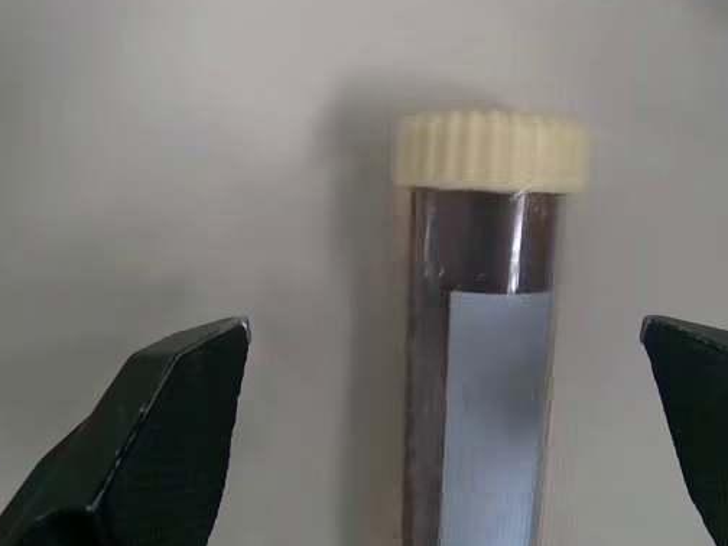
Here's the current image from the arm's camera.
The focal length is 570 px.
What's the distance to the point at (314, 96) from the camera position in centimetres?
About 11.7 cm from the camera.
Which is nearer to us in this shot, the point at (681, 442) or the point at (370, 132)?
The point at (681, 442) is nearer the lens.
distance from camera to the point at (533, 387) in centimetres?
10.5 cm or so.
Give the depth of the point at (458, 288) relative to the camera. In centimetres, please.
Somewhere near 10.2 cm.
